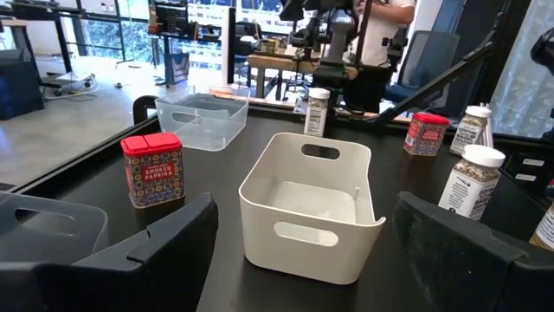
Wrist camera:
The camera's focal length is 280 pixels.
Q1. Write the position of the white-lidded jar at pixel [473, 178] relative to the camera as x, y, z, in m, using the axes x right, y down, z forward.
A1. (0.257, 0.026, 0.368)

